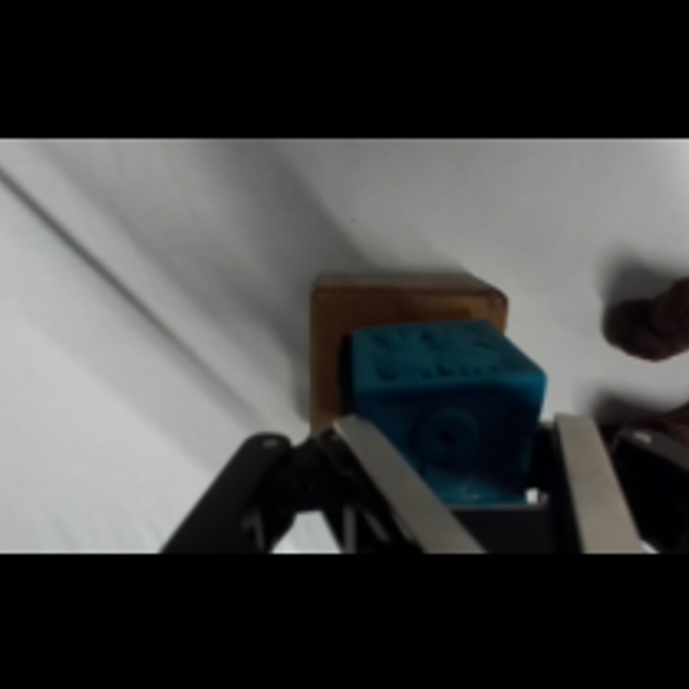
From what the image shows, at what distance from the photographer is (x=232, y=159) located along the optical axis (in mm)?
189

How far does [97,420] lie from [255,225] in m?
0.14

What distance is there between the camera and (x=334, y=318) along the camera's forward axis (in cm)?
17.5

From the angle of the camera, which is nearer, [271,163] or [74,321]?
[271,163]

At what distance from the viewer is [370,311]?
174 mm

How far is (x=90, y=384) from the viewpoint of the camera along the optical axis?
0.22 m

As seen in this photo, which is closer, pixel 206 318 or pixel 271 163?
pixel 271 163

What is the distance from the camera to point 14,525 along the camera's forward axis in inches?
9.80

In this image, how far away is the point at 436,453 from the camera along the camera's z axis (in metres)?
0.12

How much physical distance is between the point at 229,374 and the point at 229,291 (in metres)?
0.05

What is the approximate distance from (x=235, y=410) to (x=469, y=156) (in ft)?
0.59

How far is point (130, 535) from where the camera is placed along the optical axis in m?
0.25

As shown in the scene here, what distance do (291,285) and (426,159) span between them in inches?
3.51

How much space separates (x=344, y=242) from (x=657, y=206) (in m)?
0.16

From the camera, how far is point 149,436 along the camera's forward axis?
23.2 centimetres

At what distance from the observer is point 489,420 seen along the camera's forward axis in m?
0.12

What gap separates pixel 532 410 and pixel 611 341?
0.13 meters

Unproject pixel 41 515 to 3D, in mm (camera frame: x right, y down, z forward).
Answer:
(-187, 106, 247)

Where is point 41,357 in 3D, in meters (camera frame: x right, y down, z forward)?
(-0.162, 0.007, 0.216)

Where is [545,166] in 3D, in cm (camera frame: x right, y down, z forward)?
(9.7, -8.6, 19.2)

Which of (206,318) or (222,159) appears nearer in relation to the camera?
(222,159)
